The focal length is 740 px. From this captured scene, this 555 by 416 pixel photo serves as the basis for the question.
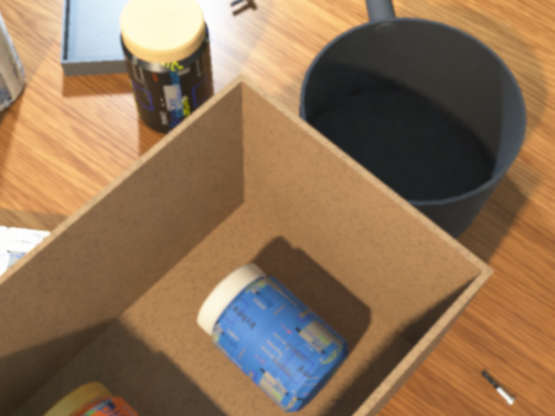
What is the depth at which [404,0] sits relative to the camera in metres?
0.740

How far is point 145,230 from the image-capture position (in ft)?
1.689

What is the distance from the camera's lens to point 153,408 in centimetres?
54.7

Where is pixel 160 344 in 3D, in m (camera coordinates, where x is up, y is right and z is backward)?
(-0.105, -0.091, -0.570)

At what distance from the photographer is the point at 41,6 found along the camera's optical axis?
2.378 feet

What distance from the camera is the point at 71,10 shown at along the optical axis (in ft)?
2.361

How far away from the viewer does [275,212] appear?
594 mm

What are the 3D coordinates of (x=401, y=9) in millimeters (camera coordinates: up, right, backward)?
(192, 120, -735)

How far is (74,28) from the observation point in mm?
710

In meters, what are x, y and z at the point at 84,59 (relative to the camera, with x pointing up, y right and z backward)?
(0.134, -0.174, -0.672)

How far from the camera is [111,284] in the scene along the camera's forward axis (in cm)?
52.9

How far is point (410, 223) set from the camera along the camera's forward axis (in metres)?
0.448
